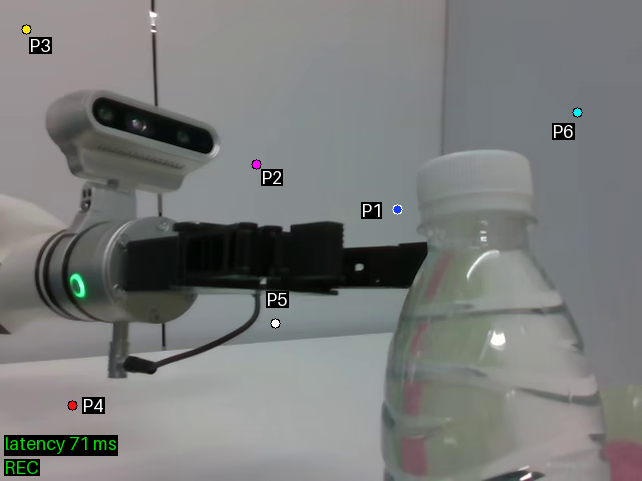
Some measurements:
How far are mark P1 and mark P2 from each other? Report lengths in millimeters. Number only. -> 209
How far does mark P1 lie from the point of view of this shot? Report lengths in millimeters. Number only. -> 846
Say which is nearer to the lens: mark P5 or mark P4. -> mark P4
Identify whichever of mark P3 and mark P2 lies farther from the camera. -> mark P2
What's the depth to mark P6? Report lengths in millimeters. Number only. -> 612
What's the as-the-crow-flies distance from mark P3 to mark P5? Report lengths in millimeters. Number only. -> 451
